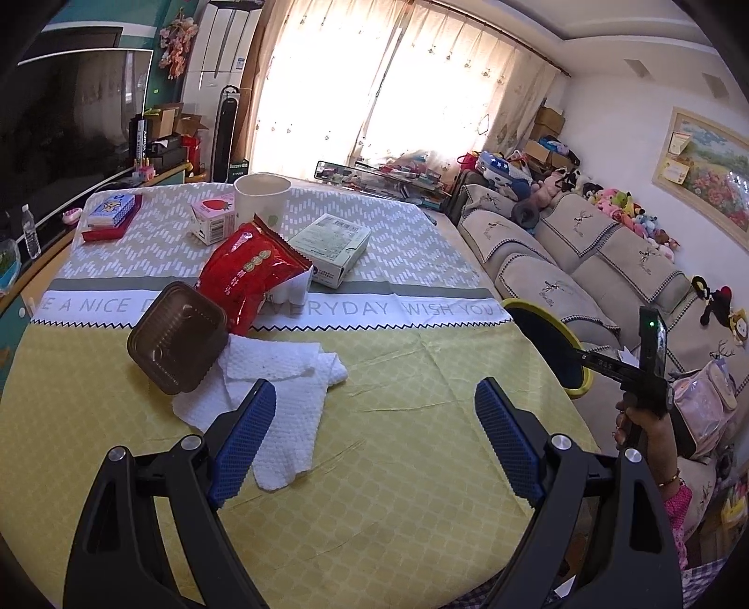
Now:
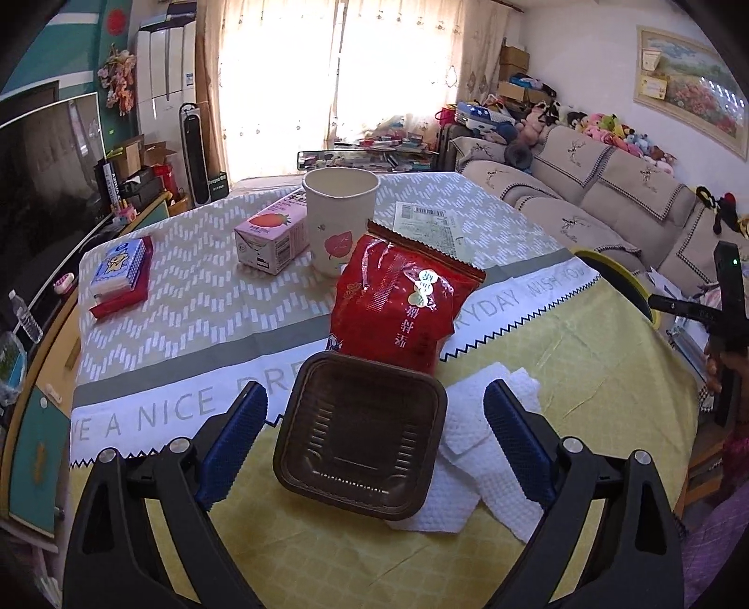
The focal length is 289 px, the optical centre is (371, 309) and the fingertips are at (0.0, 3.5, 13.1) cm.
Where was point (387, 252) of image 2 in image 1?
[253, 235]
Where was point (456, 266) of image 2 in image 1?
[293, 254]
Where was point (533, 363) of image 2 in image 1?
[361, 359]
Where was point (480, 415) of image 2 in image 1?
[266, 364]
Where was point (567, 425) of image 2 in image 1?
[362, 419]
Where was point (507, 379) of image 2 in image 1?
[312, 355]
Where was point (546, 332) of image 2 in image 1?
[396, 342]
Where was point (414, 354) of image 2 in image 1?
[233, 302]
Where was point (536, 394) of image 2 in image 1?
[330, 374]
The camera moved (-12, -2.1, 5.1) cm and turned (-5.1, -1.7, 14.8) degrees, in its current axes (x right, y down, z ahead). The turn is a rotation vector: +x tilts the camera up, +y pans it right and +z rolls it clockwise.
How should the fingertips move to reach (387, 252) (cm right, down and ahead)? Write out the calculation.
Same point in image 1: (253, 235)
Lens distortion: too large to triangulate
Estimated depth ≈ 17.4 cm
Right of the camera = (x - centre x) × depth / focal length = (387 - 371) × 17.4 / 289 = 1.0 cm
Down from the camera = (y - centre y) × depth / focal length = (252 - 309) × 17.4 / 289 = -3.4 cm
Offset = (right, down, depth) - fingertips = (1.0, -3.4, 17.4) - (0.0, 3.5, 13.1) = (1.0, -6.9, 4.3) cm
Between the fingers? no
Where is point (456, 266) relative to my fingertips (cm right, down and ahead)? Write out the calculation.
Same point in image 1: (293, 254)
Lens distortion: small
Without the rotation = (293, 254) rotated by (5.1, 1.7, -14.8) degrees = (286, 249)
Shift in x = 286 - 456 = -170 px
Pixels from centre = 286 - 371 = -85 px
Depth = (focal length × move right - pixels from centre × move ahead) / shift = (289 × (-12) - (-85) × 5.1) / (-170) = (-3468 - (-433.5)) / (-170) = -3034.5 / (-170) = 17.9 cm
Right of the camera ≈ 5.4 cm
Down from the camera ≈ -2.8 cm
Offset = (right, down, depth) - fingertips = (5.4, -2.8, 17.9) - (0.0, 3.5, 13.1) = (5.4, -6.3, 4.8) cm
Between the fingers? no
